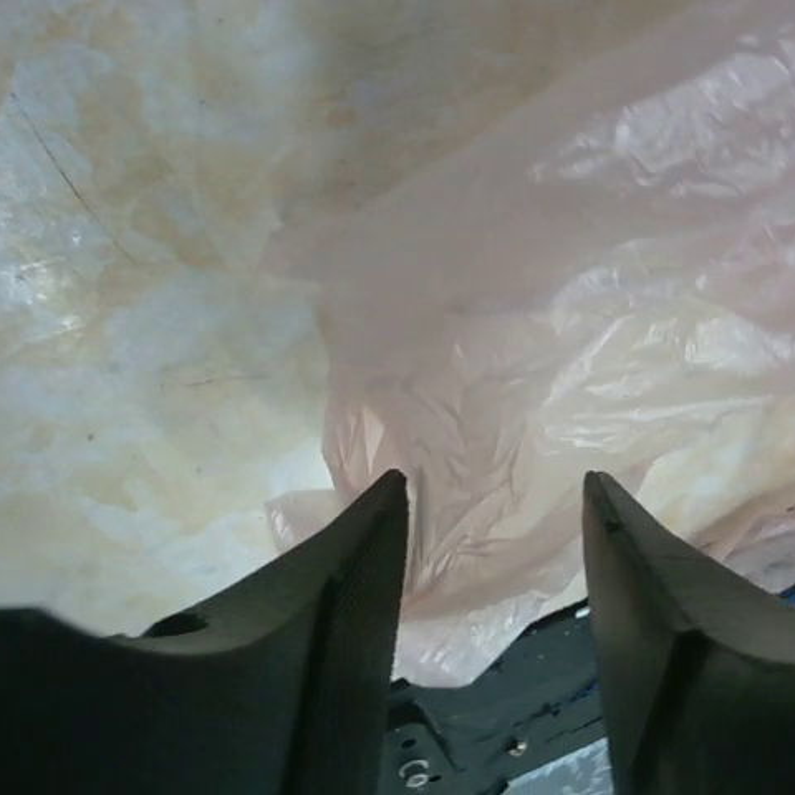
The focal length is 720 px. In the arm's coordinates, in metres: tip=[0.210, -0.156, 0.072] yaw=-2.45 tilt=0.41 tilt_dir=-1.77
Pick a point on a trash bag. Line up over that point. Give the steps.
Trash bag: at (779, 282)
Where the gripper would land: (430, 359)
Error right in the picture ≈ 0.104 m
Error up in the picture ≈ 0.008 m
Picture right, in the arm's axes = (cos(yaw), sin(yaw)) = (cos(-2.45), sin(-2.45)) = (-0.770, -0.638)
Picture up, in the arm's axes = (-sin(yaw), cos(yaw)) = (0.638, -0.770)
Move = error right × picture right + error up × picture up = 0.104 × (-0.770, -0.638) + 0.008 × (0.638, -0.770) = (-0.075, -0.073) m
Target = tip + move = (0.210, -0.156) + (-0.075, -0.073) = (0.135, -0.229) m
Length of the move = √((-0.075)² + (-0.073)²) = 0.105 m
Lined up to begin with (within 0.02 m)? 0.105 ≥ 0.02, so no
